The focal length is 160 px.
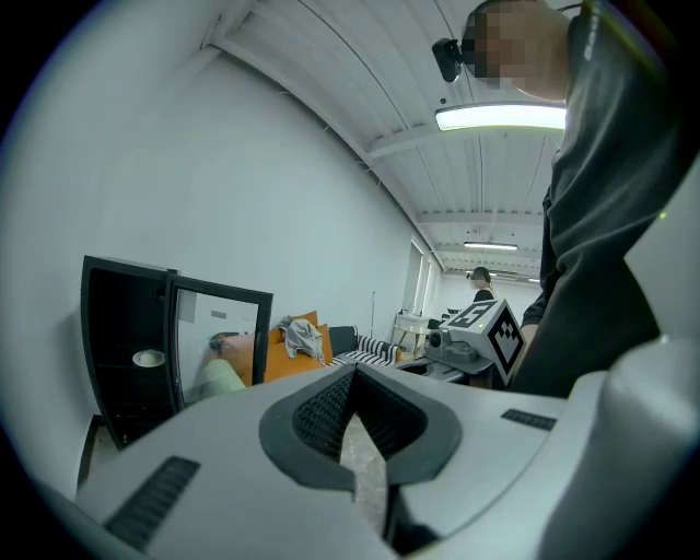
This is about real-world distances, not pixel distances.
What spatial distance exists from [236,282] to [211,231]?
0.391m

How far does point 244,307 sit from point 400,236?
3.031 metres

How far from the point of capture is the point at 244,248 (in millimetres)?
1056

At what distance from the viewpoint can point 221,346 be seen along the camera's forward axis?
44.9cm

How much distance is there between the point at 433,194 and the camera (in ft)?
8.363

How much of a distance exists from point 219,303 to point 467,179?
3.092m

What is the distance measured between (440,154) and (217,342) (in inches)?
108.78

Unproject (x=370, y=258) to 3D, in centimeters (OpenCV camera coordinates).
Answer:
(25.9, -32.5, 229.2)

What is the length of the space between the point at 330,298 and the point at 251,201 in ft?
3.837

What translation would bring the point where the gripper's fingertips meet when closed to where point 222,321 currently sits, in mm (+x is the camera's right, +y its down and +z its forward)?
(-433, 76, 347)

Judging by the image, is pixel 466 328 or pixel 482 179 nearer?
pixel 466 328

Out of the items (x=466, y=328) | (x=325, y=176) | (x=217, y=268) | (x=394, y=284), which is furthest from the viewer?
(x=394, y=284)

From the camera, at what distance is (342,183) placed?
1.774 m

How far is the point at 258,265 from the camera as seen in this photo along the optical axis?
1151 mm

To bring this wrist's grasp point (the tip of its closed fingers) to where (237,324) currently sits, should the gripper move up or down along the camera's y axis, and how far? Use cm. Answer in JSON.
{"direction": "down", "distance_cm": 8.5}

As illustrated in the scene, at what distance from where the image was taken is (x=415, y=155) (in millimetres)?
1835

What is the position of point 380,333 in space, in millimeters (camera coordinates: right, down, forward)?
(472, 857, 2666)

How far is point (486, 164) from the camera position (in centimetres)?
154.1

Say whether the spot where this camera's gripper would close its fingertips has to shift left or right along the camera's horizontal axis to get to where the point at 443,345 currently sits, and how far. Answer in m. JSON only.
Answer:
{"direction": "right", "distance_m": 0.094}

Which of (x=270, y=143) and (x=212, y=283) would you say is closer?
(x=212, y=283)

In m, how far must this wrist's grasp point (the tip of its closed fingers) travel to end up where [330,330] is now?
1.698

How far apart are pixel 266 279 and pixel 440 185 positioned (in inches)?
111.20

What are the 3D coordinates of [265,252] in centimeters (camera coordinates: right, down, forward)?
(-66.9, -23.0, 118.3)

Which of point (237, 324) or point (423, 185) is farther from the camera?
point (423, 185)

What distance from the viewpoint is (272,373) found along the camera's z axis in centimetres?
77.1

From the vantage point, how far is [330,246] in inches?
67.26

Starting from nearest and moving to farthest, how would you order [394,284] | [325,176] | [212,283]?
[212,283]
[325,176]
[394,284]
